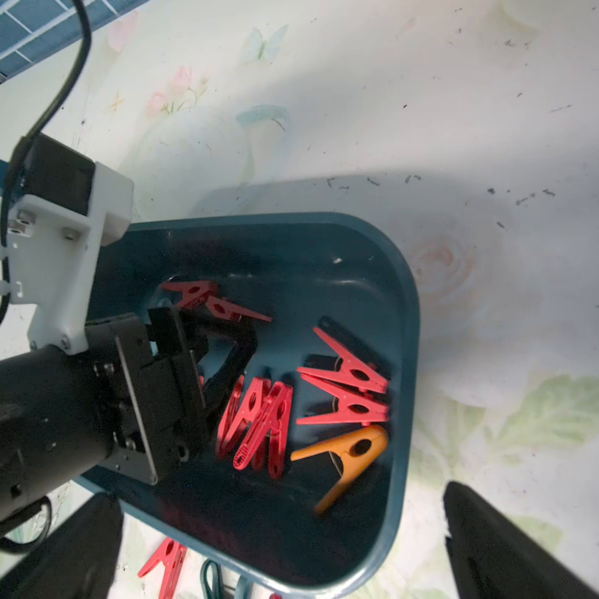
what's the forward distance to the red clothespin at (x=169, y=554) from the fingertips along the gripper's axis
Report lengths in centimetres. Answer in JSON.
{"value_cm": 8.0}
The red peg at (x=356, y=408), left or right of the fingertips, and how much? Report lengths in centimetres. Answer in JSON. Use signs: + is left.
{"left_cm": -4.9}
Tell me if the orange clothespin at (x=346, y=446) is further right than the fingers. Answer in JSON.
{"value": true}
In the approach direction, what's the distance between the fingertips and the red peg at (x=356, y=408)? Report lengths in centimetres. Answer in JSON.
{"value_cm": 9.5}
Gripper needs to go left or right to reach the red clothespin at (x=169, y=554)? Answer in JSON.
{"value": "left"}
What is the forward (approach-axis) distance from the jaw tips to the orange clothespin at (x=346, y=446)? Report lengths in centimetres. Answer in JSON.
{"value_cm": 8.0}
